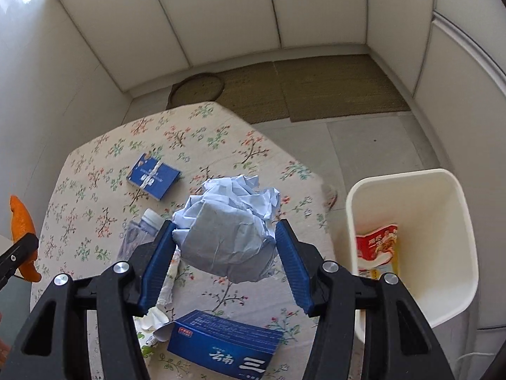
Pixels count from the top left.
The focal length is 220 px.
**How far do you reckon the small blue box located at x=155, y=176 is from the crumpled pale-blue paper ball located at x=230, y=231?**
10.1 in

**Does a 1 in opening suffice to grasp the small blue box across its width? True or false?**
false

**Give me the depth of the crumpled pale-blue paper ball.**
4.2 in

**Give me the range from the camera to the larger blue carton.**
6.3 in

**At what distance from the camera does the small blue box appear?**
13.2 in

